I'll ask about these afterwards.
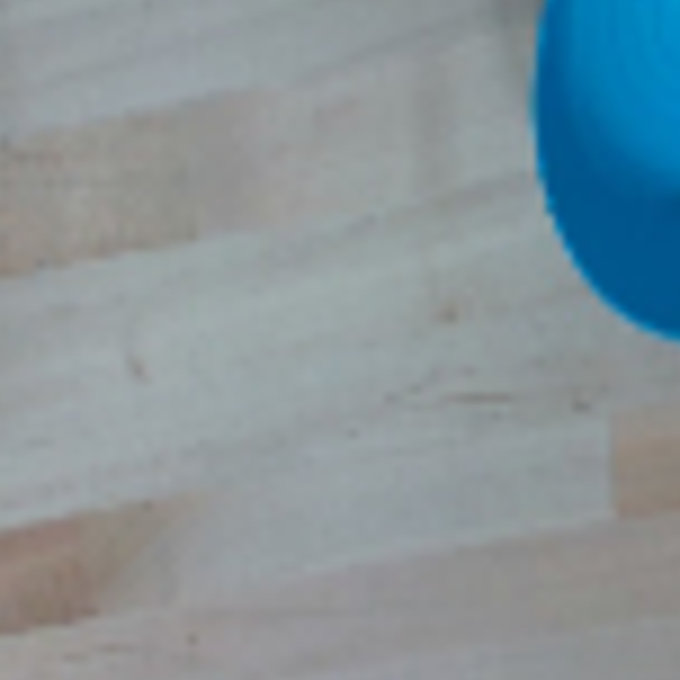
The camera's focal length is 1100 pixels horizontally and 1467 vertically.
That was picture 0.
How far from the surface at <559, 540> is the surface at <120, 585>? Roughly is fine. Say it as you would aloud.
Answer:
one hundred sixty-one millimetres
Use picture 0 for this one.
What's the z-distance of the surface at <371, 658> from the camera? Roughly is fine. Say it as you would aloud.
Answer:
four hundred twenty-five millimetres
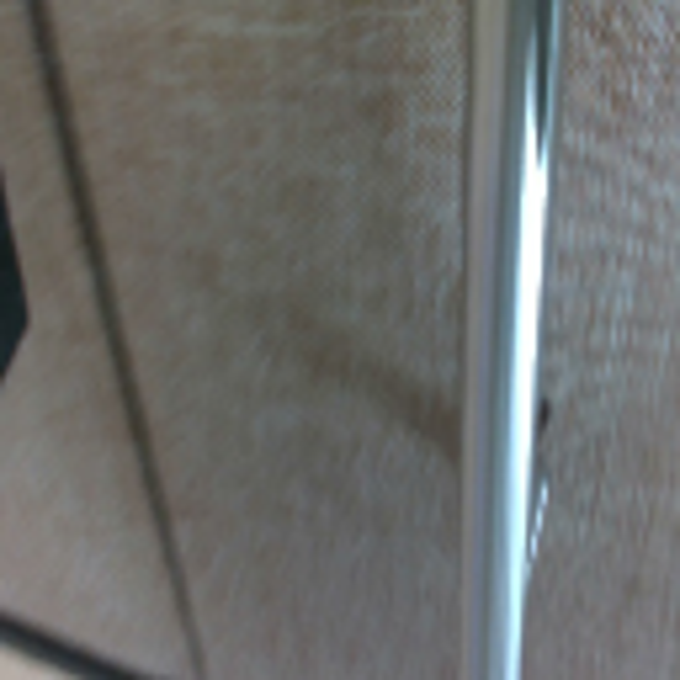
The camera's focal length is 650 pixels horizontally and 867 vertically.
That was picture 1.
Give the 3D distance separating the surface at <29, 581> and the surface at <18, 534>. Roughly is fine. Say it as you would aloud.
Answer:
twenty millimetres
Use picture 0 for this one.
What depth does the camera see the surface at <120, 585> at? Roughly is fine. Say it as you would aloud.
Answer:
four hundred twelve millimetres
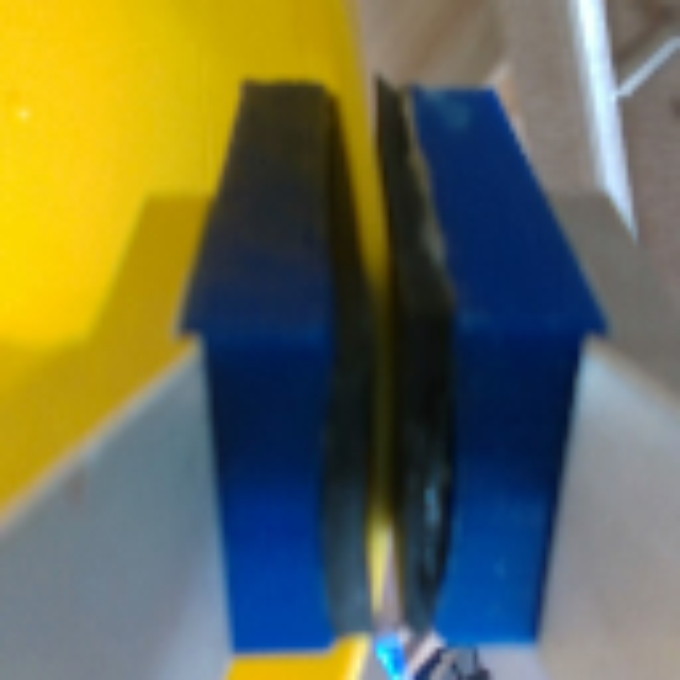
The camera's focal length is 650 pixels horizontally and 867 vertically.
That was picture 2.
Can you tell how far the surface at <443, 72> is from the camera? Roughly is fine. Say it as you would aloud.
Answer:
five hundred sixty-four millimetres
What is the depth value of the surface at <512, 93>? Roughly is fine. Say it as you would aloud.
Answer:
six hundred ten millimetres
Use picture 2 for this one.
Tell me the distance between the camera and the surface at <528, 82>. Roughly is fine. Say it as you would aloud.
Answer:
five hundred ninety-nine millimetres
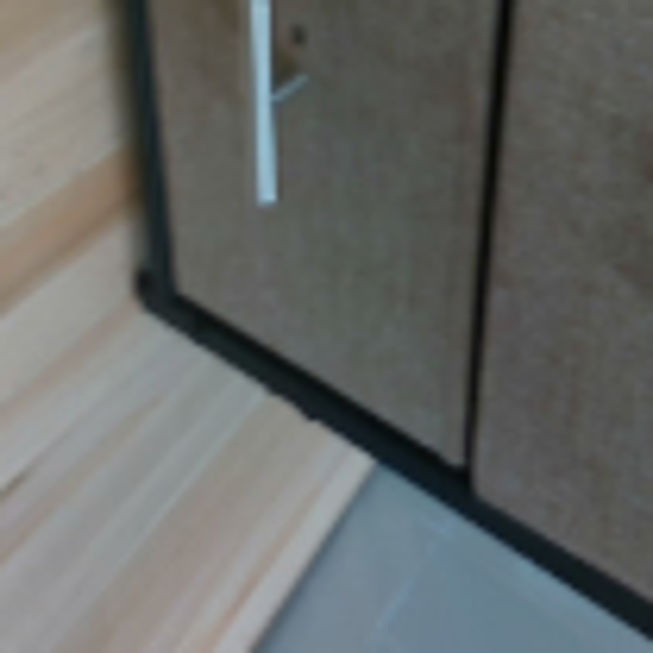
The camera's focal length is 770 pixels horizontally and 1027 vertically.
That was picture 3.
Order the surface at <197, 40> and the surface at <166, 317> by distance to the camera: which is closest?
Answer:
the surface at <197, 40>
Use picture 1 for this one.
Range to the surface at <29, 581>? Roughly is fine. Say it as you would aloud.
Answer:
two hundred sixty millimetres
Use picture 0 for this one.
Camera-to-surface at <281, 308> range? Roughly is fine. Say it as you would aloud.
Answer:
three hundred sixty-nine millimetres
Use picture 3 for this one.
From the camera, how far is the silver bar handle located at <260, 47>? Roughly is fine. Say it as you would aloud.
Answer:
three hundred seventy-seven millimetres
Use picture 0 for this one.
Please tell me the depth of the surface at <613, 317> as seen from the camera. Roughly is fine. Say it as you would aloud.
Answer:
three hundred seventy-one millimetres
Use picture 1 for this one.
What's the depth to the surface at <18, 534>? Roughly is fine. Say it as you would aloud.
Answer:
two hundred forty-eight millimetres
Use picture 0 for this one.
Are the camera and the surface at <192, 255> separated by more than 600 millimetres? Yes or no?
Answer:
no
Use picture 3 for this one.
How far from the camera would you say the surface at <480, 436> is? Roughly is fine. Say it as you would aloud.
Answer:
three hundred seventy-six millimetres
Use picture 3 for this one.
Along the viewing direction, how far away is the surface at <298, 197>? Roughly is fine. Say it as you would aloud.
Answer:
four hundred three millimetres
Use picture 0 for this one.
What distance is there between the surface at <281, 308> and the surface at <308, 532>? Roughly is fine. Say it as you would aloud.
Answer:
seventy millimetres
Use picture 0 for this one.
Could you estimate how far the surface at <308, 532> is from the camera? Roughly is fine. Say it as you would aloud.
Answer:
four hundred three millimetres
